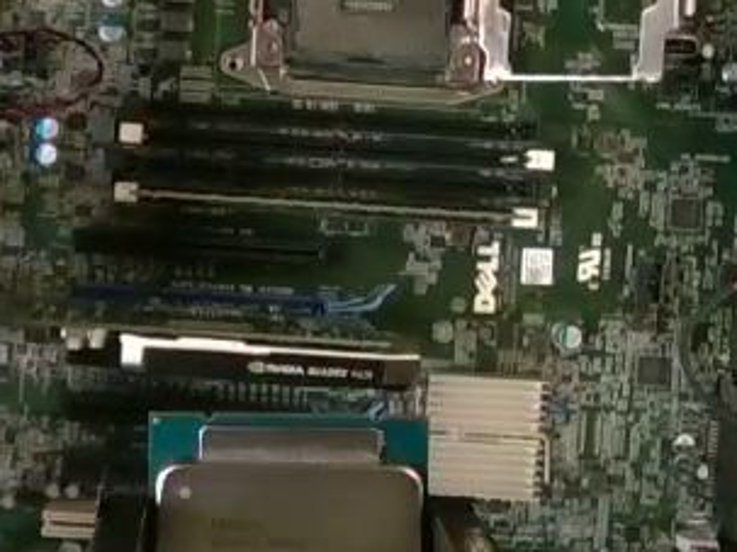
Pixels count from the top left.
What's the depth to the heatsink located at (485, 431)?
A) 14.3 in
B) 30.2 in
A)
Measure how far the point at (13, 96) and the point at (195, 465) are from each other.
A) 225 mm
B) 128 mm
A)
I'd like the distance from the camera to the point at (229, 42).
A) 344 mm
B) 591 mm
A)
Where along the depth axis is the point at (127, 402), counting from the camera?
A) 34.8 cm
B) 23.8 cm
A)
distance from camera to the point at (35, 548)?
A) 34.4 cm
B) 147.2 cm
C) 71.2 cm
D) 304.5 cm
A)
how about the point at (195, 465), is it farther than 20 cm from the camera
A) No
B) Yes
A)
